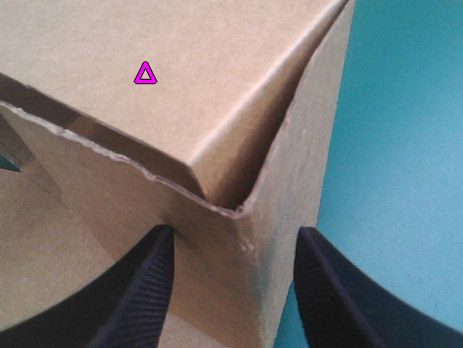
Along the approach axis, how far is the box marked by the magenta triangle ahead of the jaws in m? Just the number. 0.006
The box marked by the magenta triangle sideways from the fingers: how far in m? left: 0.027
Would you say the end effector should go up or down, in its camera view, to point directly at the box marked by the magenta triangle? up
